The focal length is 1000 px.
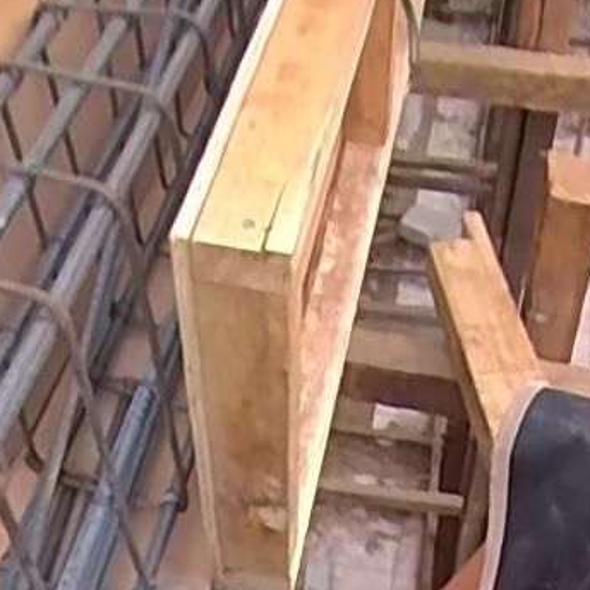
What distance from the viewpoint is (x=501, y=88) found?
1414 millimetres

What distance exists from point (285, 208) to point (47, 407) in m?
0.39

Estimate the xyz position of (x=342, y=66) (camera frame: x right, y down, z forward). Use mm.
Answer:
(32, -155, 679)

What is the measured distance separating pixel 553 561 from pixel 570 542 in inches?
0.53

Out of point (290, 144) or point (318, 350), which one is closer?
point (290, 144)

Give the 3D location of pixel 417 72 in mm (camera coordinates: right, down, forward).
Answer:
(183, -331, 1488)

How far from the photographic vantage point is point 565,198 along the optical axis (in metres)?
0.88

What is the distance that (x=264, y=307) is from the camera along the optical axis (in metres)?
0.58

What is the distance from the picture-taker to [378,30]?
1099mm

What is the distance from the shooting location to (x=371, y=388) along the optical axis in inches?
40.08

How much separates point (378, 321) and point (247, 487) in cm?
196.7

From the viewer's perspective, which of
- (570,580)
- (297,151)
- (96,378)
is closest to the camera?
(570,580)

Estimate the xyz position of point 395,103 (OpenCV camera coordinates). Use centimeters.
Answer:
(12.5, -23.9, 125.0)

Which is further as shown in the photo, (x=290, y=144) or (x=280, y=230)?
(x=290, y=144)

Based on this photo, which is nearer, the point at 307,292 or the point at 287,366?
the point at 287,366

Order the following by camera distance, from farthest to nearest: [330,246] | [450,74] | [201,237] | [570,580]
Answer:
1. [450,74]
2. [330,246]
3. [201,237]
4. [570,580]

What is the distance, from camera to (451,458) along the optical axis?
2.09 m

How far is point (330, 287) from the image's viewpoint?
1043 mm

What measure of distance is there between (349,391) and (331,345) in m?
0.08

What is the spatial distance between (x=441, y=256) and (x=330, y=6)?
0.40m

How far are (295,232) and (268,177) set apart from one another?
4.4 centimetres

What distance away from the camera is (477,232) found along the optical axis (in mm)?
1135

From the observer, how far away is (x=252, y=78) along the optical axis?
662 millimetres
